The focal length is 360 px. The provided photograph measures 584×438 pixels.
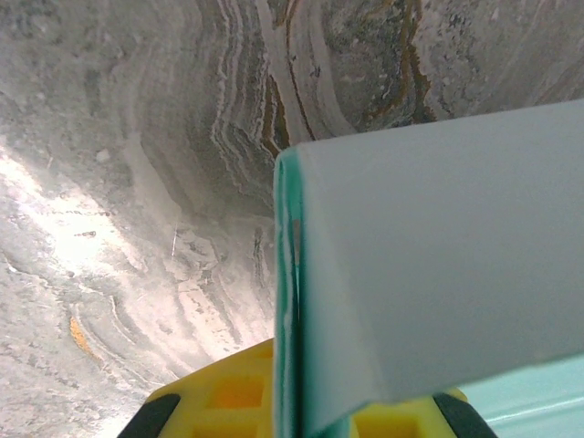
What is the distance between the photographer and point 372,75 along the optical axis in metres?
0.089

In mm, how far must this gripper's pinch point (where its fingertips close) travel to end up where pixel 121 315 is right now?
54

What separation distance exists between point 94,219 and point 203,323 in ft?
0.179

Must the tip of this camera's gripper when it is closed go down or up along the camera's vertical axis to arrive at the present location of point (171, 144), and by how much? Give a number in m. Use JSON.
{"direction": "up", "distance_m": 0.052}

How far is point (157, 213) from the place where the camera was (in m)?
0.088

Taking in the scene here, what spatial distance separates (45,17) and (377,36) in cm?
6.6

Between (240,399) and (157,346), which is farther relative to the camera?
(157,346)

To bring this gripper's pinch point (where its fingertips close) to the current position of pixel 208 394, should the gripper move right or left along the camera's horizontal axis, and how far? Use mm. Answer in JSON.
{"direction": "left", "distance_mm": 17}

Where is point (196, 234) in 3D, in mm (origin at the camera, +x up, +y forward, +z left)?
(-4, 96, 27)

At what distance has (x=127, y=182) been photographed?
0.080 metres

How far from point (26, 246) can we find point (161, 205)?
0.030m

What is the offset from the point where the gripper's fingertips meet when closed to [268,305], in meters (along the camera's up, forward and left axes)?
(0.004, 0.036, 0.011)

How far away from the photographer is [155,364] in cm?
12.4

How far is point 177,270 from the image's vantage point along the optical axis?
10.2cm

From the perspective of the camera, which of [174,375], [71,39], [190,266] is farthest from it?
[174,375]

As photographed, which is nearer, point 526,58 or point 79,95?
point 79,95

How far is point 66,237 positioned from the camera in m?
0.082

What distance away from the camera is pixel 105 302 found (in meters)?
0.098

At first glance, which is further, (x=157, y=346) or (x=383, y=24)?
(x=157, y=346)

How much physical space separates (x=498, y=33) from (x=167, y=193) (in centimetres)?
9.7

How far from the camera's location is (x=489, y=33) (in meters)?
0.095

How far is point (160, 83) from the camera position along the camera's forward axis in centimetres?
7.0

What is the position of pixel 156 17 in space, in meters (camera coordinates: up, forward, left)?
(0.036, 0.063, 0.025)

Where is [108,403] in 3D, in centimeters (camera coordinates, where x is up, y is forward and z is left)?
(-6.6, 12.7, 6.7)

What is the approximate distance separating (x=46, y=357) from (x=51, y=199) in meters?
0.055

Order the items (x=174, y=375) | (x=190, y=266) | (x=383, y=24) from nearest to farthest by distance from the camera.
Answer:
(x=383, y=24), (x=190, y=266), (x=174, y=375)

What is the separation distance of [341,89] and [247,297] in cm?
7.3
